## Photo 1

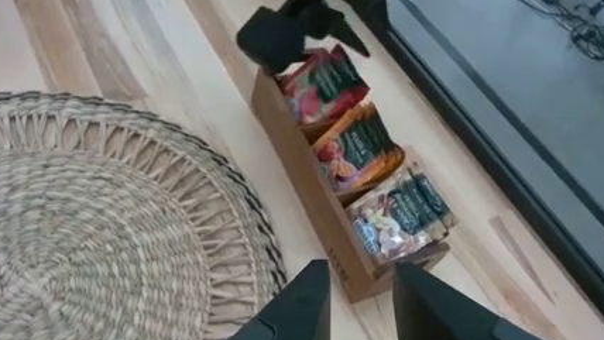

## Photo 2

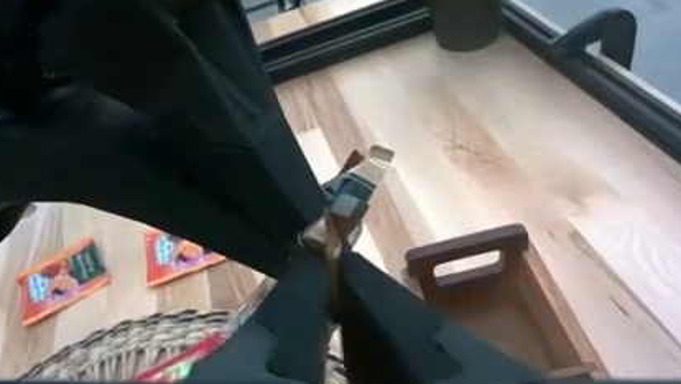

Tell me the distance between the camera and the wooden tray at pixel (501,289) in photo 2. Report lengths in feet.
About 1.1 feet

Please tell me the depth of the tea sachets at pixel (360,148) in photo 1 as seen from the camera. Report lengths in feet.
About 1.3 feet

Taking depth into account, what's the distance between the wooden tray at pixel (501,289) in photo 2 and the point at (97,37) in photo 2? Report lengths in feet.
About 1.0 feet

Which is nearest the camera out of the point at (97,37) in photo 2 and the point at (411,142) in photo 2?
The point at (97,37) in photo 2

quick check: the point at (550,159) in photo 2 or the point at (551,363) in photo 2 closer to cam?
The point at (551,363) in photo 2

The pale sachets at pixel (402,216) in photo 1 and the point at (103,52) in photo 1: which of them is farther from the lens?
The point at (103,52) in photo 1

